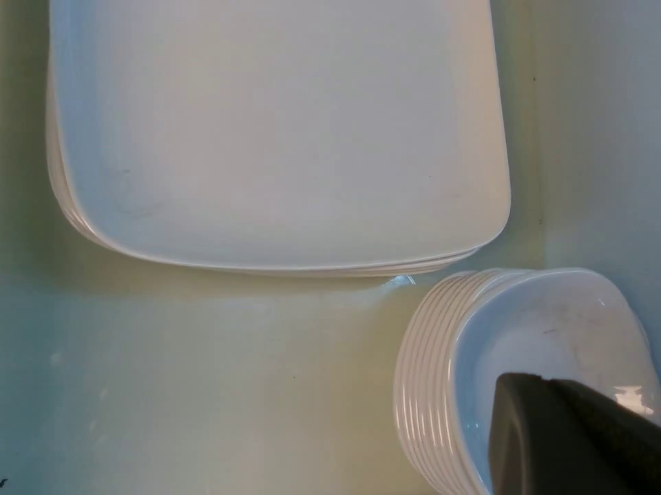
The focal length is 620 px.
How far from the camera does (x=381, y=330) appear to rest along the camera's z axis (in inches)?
14.33

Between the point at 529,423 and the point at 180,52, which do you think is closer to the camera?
the point at 529,423

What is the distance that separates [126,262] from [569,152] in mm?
280

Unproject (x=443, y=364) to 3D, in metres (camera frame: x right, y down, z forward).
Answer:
(0.054, 0.056, 0.297)

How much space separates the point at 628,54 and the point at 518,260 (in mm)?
136

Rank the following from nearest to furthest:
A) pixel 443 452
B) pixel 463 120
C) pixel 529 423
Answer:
pixel 529 423 < pixel 443 452 < pixel 463 120

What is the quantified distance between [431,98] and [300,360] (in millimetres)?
169

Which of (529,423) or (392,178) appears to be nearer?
(529,423)

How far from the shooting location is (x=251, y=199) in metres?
0.32

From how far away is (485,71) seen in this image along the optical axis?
37.4cm

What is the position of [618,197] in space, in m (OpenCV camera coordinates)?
(0.167, -0.029, 0.369)

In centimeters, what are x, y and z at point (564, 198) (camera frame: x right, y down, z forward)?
(15.0, -3.2, 40.7)

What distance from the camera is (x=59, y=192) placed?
0.28 m

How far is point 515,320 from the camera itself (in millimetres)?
323

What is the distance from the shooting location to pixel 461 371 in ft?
0.98

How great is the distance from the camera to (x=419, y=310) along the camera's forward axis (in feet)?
1.11

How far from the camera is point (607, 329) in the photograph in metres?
0.34

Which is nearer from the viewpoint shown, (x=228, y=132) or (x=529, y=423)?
(x=529, y=423)

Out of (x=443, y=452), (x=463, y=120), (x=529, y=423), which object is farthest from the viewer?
(x=463, y=120)

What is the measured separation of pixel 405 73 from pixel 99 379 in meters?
0.24

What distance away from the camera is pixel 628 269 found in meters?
0.36

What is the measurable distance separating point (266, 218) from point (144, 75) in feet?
0.31

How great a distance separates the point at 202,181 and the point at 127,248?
0.181 ft
